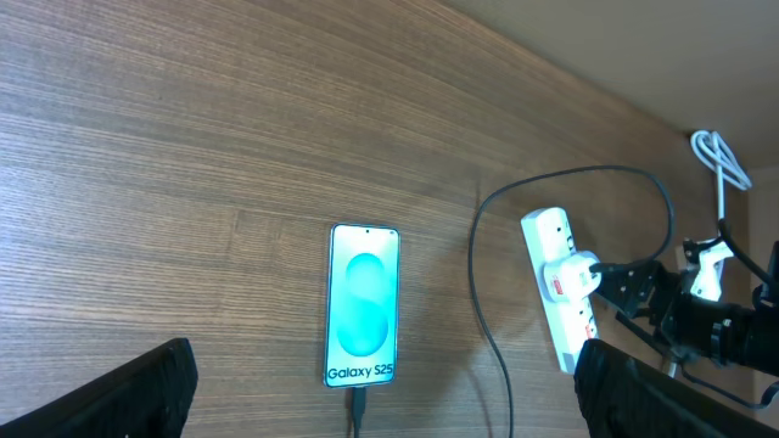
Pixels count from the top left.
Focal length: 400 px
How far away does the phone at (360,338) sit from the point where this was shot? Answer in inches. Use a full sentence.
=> Looking through the camera, the phone at (360,338) is about 14.2 inches away.
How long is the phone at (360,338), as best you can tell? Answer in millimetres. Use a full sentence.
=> Along its longest axis, the phone at (360,338) measures 145 millimetres.
